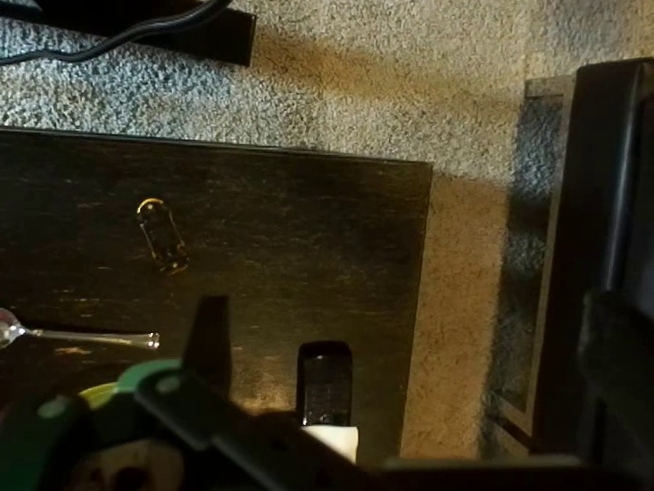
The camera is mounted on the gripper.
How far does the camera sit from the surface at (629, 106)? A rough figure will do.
Around 34 inches.
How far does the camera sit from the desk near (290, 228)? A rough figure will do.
Around 26 inches.
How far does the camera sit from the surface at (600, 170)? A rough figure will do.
Around 36 inches.
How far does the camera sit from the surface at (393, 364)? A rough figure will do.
Around 28 inches.
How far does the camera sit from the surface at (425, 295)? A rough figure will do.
Around 46 inches.
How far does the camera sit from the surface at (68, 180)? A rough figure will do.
Around 23 inches.
